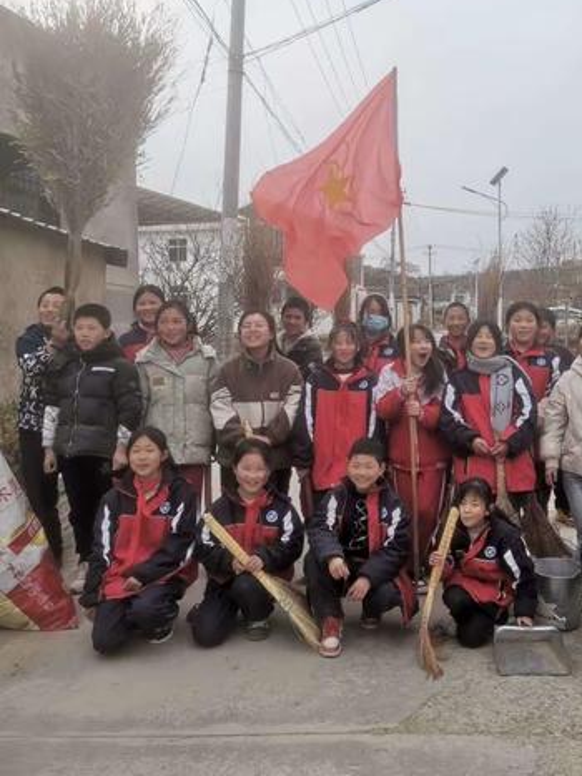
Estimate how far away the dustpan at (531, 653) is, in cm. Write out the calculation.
Endpoints: (492, 650), (566, 650)
Physical size ≈ 33.9 cm
Size in pixels = 566 − 492 = 74 px
Focal length ≈ 780 px
Distance = focal length × physical size / size in pixels = 780 × 33.9 / 74 = 357.3 cm
